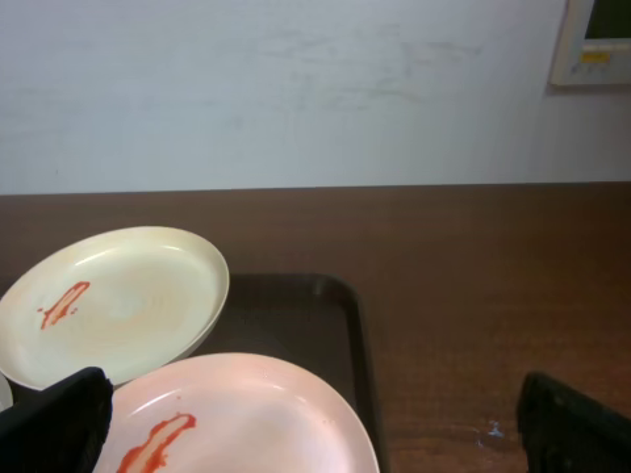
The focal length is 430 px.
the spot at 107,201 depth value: 0.60 m.
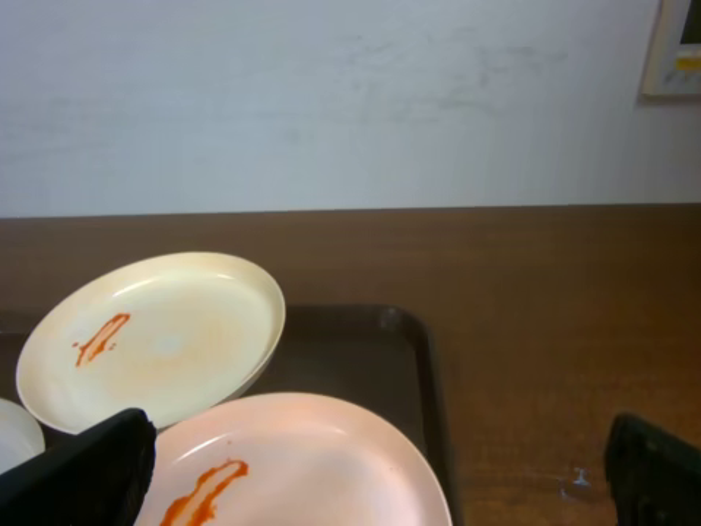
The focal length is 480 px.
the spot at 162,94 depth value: 0.57 m.
